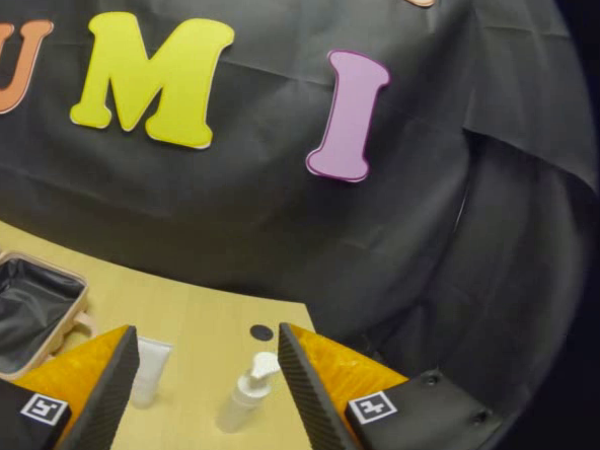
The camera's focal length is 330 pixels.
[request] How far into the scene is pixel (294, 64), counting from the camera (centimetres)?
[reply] 59.3 centimetres.
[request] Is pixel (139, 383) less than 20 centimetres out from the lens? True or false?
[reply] False.
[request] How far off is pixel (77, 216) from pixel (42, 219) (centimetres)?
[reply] 13.4 centimetres.
